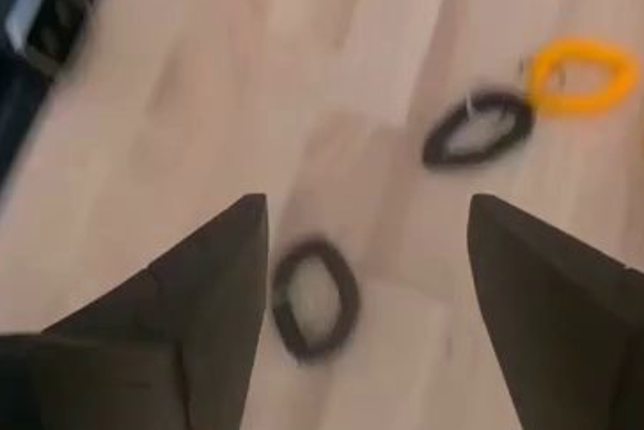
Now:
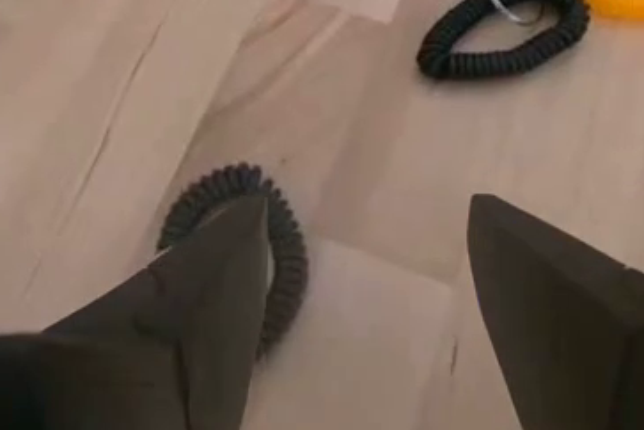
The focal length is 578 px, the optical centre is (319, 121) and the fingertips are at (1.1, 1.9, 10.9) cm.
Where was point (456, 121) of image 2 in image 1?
[450, 193]
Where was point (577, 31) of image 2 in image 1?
[528, 126]
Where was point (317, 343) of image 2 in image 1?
[362, 352]
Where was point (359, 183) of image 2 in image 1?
[388, 240]
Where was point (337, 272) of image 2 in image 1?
[378, 299]
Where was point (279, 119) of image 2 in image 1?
[335, 199]
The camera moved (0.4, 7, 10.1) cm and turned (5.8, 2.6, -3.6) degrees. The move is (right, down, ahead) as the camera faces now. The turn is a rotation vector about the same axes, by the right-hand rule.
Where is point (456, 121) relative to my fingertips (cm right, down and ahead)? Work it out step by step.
Same point in image 1: (450, 193)
Lens distortion: small
Corrected for the turn = (450, 193) rotated by (-5.8, -2.6, 3.6) degrees = (418, 260)
Parallax in y = 260 - 121 = 139 px
Pixels from centre = 260 - 121 = 139 px
Depth = (focal length × move down - pixels from centre × move ahead) / parallax = (578 × 7 - 139 × 10.1) / 139 = (4046 - 1403.9) / 139 = 2642.1 / 139 = 19.0 cm
Right of the camera = (x - centre x) × depth / focal length = (456 - 319) × 19.0 / 578 = 4.5 cm
Down from the camera = (y - centre y) × depth / focal length = (121 - 121) × 19.0 / 578 = 0.0 cm
Offset = (right, down, depth) - fingertips = (4.5, 0.0, 19.0) - (1.1, 1.9, 10.9) = (3.4, -1.9, 8.1) cm
Between the fingers? no
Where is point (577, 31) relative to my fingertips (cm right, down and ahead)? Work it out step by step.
Same point in image 1: (528, 126)
Lens distortion: small
Corrected for the turn = (528, 126) rotated by (-5.8, -2.6, 3.6) degrees = (498, 196)
Parallax in y = 196 - 31 = 165 px
Pixels from centre = 196 - 121 = 75 px
Depth = (focal length × move down - pixels from centre × move ahead) / parallax = (578 × 7 - 75 × 10.1) / 165 = (4046 - 757.5) / 165 = 3288.5 / 165 = 19.9 cm
Right of the camera = (x - centre x) × depth / focal length = (577 - 319) × 19.9 / 578 = 8.9 cm
Down from the camera = (y - centre y) × depth / focal length = (31 - 121) × 19.9 / 578 = -3.1 cm
Offset = (right, down, depth) - fingertips = (8.9, -3.1, 19.9) - (1.1, 1.9, 10.9) = (7.8, -5.0, 9.0) cm
Between the fingers? no
